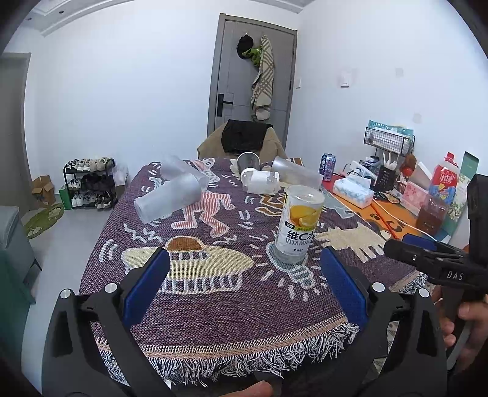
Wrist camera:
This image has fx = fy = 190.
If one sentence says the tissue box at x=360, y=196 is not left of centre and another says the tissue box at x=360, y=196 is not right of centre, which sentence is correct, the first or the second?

The first.

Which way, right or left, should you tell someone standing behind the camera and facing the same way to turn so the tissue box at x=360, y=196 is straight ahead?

Right.

